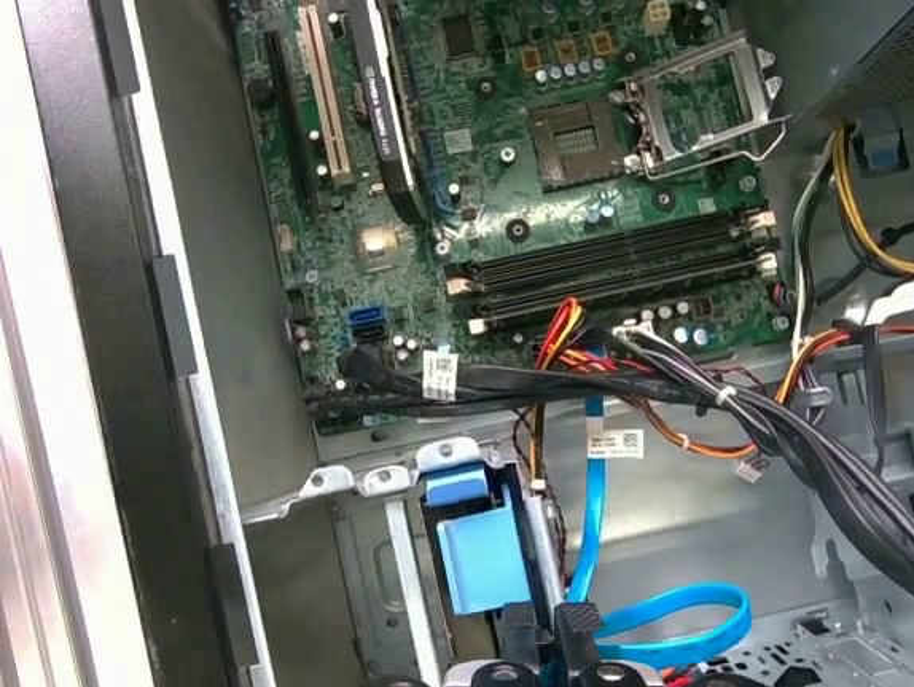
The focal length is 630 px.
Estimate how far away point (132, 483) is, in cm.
15.6
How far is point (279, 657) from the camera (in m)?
0.222
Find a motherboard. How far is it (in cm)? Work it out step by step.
Position in the image: (480, 163)
Edges: (272, 220), (779, 124)
Span in the image = sqrt((779 - 272)^2 + (220 - 124)^2) = 516 px
True span ≈ 24.9 cm
Distance from the camera = focal length * true span / span in the image = 630 * 24.9 / 516 = 30.4 cm
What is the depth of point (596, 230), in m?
0.316
